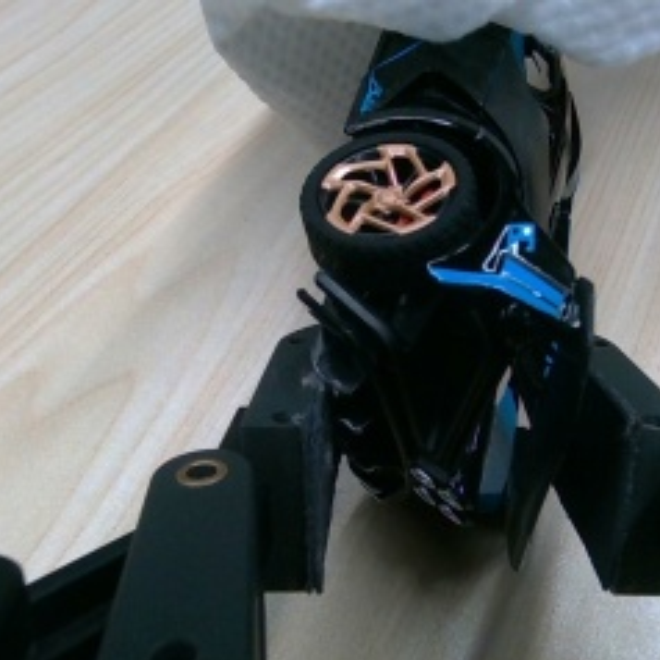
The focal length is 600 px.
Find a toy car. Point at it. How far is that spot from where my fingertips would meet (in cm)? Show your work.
Where the fingertips would meet: at (439, 373), depth ≈ 11.4 cm
Toy car: at (433, 203), depth ≈ 7.8 cm
Ahead = object depth − fingertip depth = 7.8 − 11.4 = -3.6 cm
Right of the fingertips ≈ -0.4 cm
Down from the fingertips ≈ -2.4 cm
Straight-line distance = √(ahead² + right² + down²) = √((-3.6)² + (-0.4)² + (-2.4)²) = 4.3 cm
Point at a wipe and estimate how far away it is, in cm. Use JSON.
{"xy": [295, 45], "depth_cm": 11.8}
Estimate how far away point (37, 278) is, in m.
0.157
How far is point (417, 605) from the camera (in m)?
0.107
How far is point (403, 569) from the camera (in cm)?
11.1
